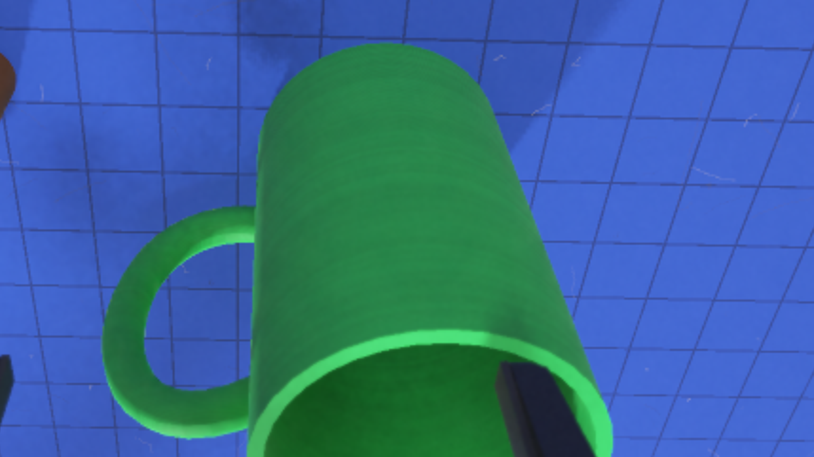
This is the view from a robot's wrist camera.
[request] Within 0.3 in, is the end effector aimed at the mug near (x=363, y=274)?
[reply] No
[request] Euclidean distance, fingertips → the spot at pixel (x=2, y=97) (inches)?
[reply] 5.0 in
[request] Sideways distance, fingertips to the spot at pixel (x=350, y=148) (inches)?
[reply] Right by 0.8 in
[request] Is the spot at pixel (x=374, y=401) located on the left relative to the gripper in this image?
[reply] No
[request] Measured only along the gripper's pointing direction, how far away from the fingertips is the mug near (x=363, y=274) (inches)?
[reply] 1.1 in
